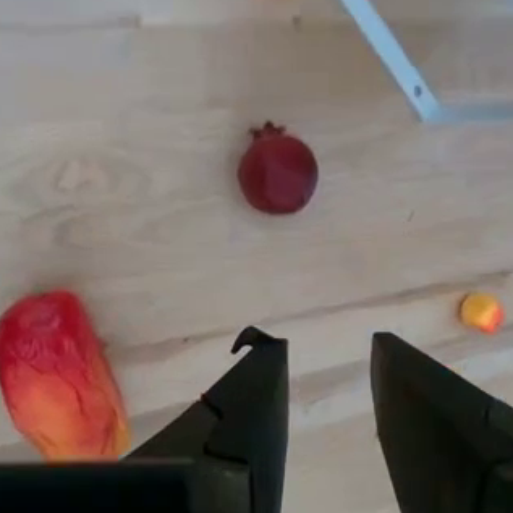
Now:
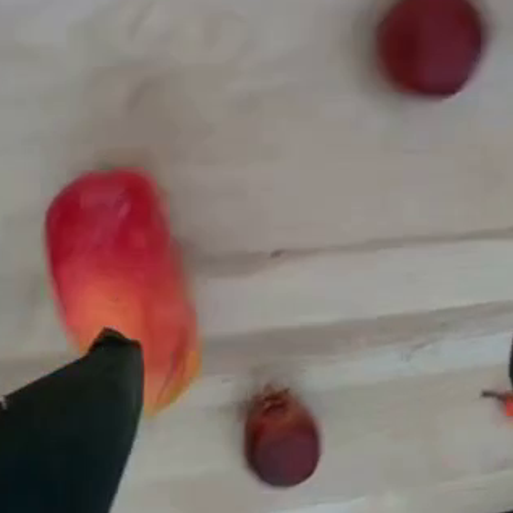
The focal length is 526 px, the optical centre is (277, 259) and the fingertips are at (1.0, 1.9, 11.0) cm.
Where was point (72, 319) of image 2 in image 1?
[19, 415]
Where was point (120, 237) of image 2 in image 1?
[53, 345]
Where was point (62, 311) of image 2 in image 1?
[10, 409]
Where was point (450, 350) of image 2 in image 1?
[338, 403]
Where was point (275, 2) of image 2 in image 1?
[161, 155]
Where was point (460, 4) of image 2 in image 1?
[295, 148]
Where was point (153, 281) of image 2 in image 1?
[83, 376]
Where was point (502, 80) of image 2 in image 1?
[342, 191]
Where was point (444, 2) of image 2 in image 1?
[283, 148]
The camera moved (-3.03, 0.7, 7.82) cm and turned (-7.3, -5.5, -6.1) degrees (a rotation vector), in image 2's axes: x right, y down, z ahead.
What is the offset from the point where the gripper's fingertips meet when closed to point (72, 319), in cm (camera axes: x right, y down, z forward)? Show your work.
In image 1: (19, 415)
Lens distortion: small
Corrected for the turn = (19, 415) rotated by (7.3, 5.5, 6.1) degrees = (74, 316)
Disparity in y = 316 - 319 = -3 px, too small to triangulate
Depth by eye ≈ 22.4 cm
Right of the camera = (x - centre x) * depth / focal length = (72 - 277) * 22.4 / 526 = -8.7 cm
Down from the camera = (y - centre y) * depth / focal length = (319 - 259) * 22.4 / 526 = 2.6 cm
Offset = (right, down, depth) - fingertips = (-8.7, 2.6, 22.4) - (1.0, 1.9, 11.0) = (-9.7, 0.7, 11.4) cm
If I closed now, would that point be between the fingertips? no
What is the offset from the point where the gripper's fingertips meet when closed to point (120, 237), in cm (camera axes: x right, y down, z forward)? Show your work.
In image 1: (53, 345)
Lens distortion: small, but the parallax is too slight for a reliable depth
Depth by eye ≈ 21.6 cm
Right of the camera = (x - centre x) * depth / focal length = (120 - 277) * 21.6 / 526 = -6.4 cm
Down from the camera = (y - centre y) * depth / focal length = (237 - 259) * 21.6 / 526 = -0.9 cm
Offset = (right, down, depth) - fingertips = (-6.4, -0.9, 21.6) - (1.0, 1.9, 11.0) = (-7.4, -2.8, 10.6) cm
If I closed now, would that point be between the fingertips? no
